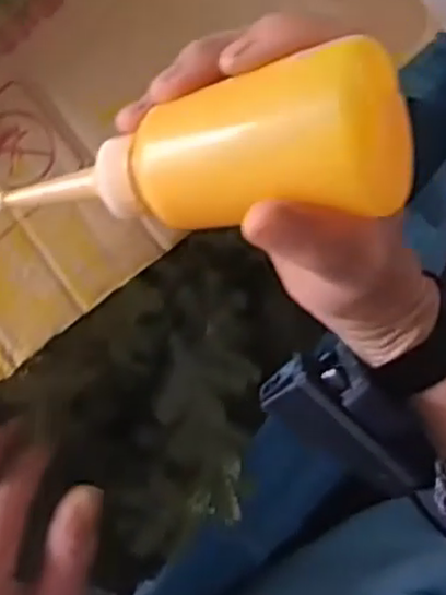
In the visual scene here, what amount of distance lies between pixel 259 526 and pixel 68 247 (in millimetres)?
200

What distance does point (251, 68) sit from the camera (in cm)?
23.5

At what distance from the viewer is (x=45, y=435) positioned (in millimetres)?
370

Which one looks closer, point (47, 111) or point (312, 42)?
point (312, 42)

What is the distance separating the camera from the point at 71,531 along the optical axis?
35.4cm

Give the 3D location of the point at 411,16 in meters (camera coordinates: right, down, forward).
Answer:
(0.082, -0.122, 0.321)

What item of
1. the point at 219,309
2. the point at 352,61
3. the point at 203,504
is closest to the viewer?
the point at 352,61

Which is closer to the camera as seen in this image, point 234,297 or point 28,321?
point 28,321

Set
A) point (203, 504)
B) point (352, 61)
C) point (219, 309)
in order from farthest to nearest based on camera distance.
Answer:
point (219, 309), point (203, 504), point (352, 61)

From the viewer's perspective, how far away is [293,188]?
0.22 metres

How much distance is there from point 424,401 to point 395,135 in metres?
0.13

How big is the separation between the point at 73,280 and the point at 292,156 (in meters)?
0.15

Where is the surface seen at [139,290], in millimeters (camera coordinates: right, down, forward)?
(-49, -4, 440)

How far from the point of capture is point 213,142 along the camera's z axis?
0.23m

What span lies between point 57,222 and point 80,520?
0.14 meters

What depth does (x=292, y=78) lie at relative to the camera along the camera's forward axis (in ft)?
0.74

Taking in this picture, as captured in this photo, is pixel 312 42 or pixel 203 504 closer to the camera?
pixel 312 42

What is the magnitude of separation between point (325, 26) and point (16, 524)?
256 mm

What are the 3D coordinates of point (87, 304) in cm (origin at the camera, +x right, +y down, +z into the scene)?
(-6.0, 0.3, 33.5)

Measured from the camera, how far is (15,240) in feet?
1.10

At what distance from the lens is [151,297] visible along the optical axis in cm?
44.0

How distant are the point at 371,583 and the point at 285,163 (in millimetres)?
288

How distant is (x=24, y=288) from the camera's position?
33.4cm
